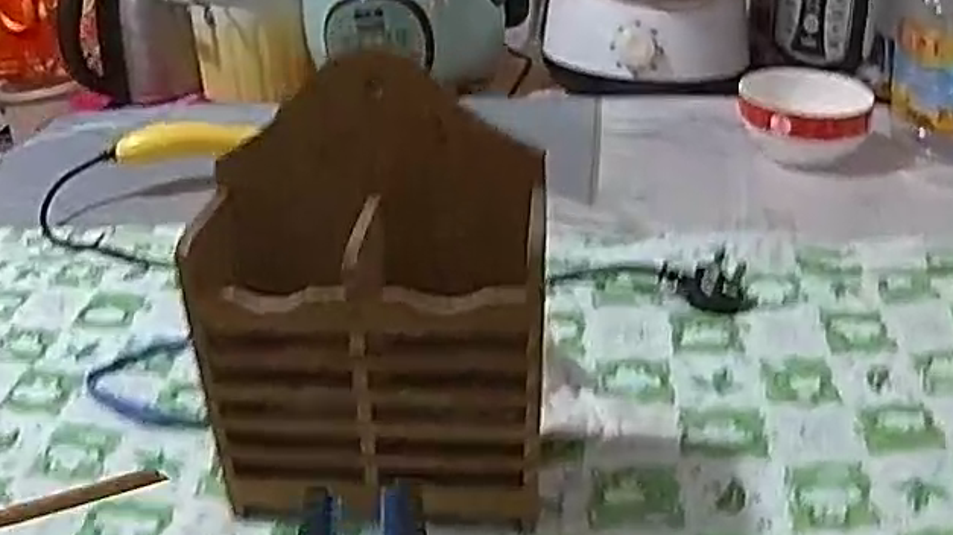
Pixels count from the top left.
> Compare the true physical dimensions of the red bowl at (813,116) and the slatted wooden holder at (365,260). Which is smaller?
the red bowl
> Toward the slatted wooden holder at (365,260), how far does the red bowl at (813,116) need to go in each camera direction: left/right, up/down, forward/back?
left by 0.357 meters, down by 0.122 meters, back by 0.313 meters
